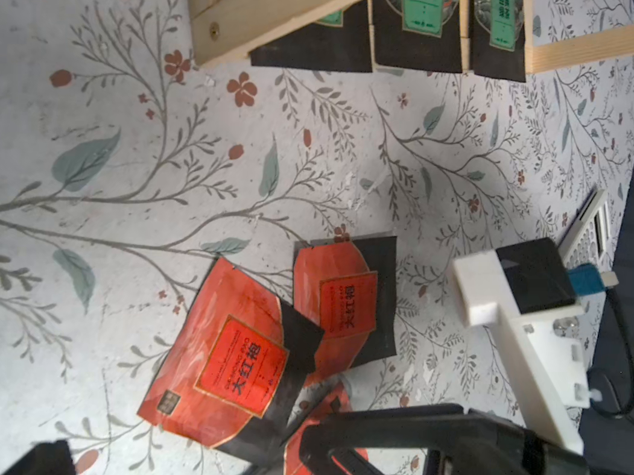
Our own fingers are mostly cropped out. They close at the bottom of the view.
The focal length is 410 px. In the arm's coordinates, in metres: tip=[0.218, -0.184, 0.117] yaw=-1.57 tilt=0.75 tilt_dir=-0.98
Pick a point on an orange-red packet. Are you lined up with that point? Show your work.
Orange-red packet: at (236, 369)
Where the gripper would land if it went straight down: (113, 339)
Gap right in the image ≈ 0.061 m
Gap up in the image ≈ -0.026 m
Image right, in the arm's axes = (cos(yaw), sin(yaw)) = (cos(-1.57), sin(-1.57)) = (0.001, -1.000)
Image up, in the arm's axes = (-sin(yaw), cos(yaw)) = (1.000, 0.001)
Move = gap right * image right + gap up * image up = 0.061 * (0.001, -1.000) + (-0.026) * (1.000, 0.001) = (-0.026, -0.061) m
Target = tip + move = (0.218, -0.184) + (-0.026, -0.061) = (0.192, -0.245) m
Distance to move = sqrt((-0.026)^2 + (-0.061)^2) = 0.066 m
Lined up (within 0.02 m)? 0.066 >= 0.02, so no
